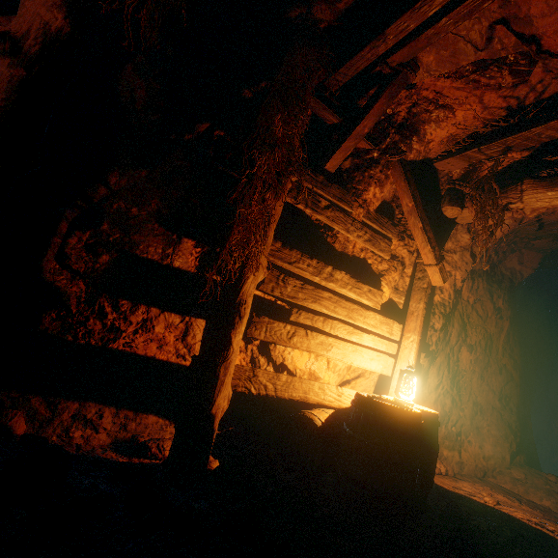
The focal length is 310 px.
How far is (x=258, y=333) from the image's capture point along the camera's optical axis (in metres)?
3.14

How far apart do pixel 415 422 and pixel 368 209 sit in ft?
8.23

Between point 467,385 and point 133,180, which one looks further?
point 467,385

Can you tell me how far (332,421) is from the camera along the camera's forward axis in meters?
3.32

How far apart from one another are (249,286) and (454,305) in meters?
4.33

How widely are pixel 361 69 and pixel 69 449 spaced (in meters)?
4.29

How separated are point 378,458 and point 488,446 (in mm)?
4713

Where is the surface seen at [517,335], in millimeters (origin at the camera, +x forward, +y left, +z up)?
(6686, -5147, -1214)

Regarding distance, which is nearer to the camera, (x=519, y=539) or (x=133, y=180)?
(x=133, y=180)

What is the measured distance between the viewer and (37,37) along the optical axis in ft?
6.63

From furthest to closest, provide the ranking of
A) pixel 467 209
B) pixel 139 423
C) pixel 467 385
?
pixel 467 385, pixel 467 209, pixel 139 423

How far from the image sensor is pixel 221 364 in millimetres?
2545

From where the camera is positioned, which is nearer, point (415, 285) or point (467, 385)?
point (415, 285)

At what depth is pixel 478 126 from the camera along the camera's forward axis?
369cm

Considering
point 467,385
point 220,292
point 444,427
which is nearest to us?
point 220,292

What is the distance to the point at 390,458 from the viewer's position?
259 cm

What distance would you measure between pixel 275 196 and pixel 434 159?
8.65 ft

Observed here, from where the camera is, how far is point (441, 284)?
4181mm

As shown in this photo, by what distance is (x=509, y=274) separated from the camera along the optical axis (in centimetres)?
631

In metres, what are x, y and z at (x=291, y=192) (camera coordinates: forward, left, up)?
(3.38, -0.13, 0.95)

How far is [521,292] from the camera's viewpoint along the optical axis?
776 cm

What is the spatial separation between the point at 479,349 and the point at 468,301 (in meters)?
1.00

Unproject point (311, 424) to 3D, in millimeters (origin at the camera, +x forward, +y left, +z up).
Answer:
(3217, -333, -1510)
